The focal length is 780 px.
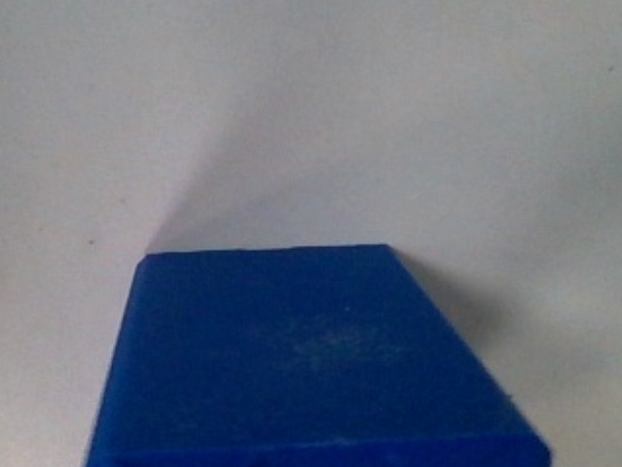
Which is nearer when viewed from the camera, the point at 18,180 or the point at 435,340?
the point at 435,340

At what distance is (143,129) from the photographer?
12.7 cm

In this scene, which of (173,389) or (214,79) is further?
(214,79)

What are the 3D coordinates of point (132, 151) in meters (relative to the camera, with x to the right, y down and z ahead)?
(-0.030, -0.013, 0.128)

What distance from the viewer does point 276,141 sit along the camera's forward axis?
0.429 feet

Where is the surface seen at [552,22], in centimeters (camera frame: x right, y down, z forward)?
(3.8, -3.3, 13.3)

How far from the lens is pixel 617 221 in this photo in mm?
143

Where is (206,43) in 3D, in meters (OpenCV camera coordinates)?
(-0.017, -0.030, 0.126)

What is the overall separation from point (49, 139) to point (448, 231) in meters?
0.069

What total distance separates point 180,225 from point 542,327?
6.8cm

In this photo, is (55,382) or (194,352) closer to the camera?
(194,352)

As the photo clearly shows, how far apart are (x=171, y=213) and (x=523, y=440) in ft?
0.245

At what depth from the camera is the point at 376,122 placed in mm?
132

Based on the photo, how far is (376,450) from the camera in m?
0.072

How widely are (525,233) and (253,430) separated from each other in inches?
3.22

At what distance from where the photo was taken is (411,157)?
5.30 inches

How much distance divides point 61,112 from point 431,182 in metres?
0.062

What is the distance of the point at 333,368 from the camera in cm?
8.8

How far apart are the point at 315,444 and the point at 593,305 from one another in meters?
0.090

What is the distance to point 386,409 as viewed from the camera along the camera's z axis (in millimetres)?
79

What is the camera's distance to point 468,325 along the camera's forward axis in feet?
0.471
